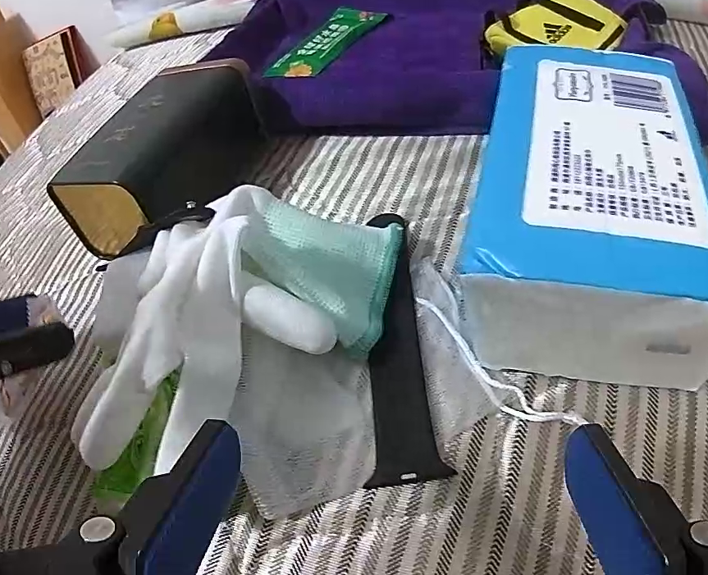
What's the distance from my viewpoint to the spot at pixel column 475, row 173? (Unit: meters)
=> 0.258 meters.
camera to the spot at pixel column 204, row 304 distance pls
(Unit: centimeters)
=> 16.5 centimeters.
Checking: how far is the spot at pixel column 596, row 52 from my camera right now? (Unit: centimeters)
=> I'd estimate 20.8 centimeters.
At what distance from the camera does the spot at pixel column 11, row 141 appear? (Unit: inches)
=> Depth: 35.3 inches.
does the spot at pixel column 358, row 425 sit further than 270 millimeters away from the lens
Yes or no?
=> no
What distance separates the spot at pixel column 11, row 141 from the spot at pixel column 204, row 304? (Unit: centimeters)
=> About 107.7 centimeters, straight-line.
